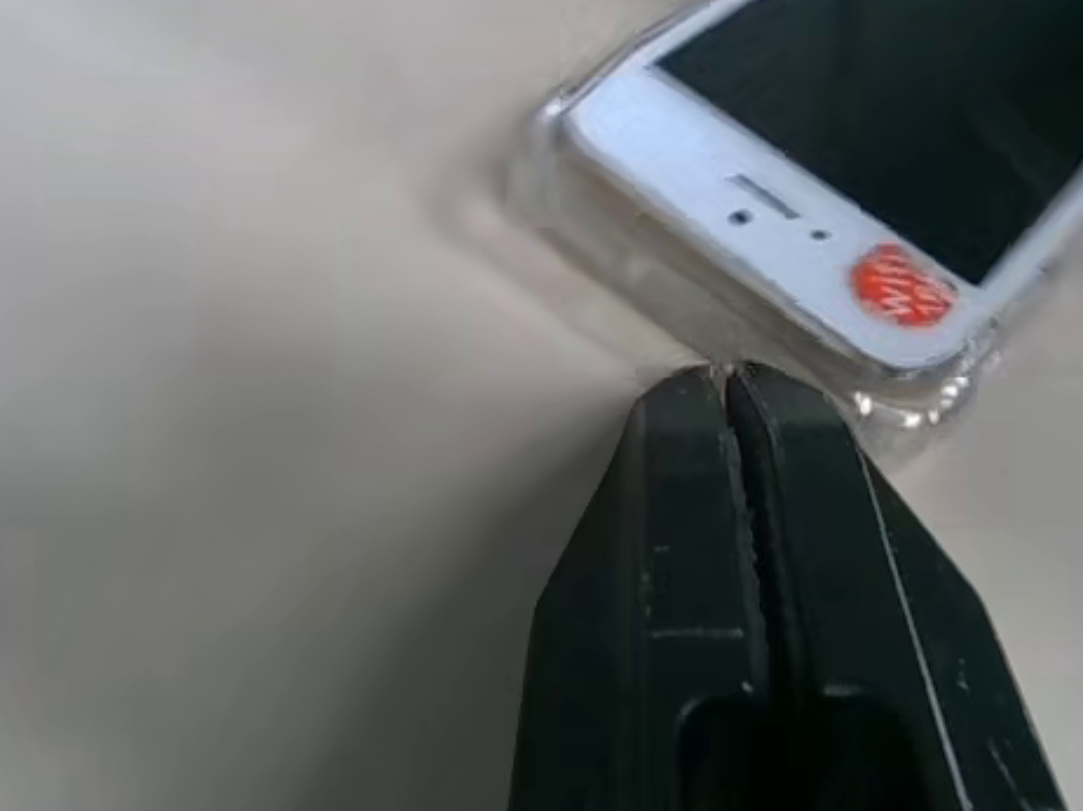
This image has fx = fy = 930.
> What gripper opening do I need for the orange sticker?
That'd be about 1.2 centimeters.
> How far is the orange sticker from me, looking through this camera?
That's 10.9 centimeters.
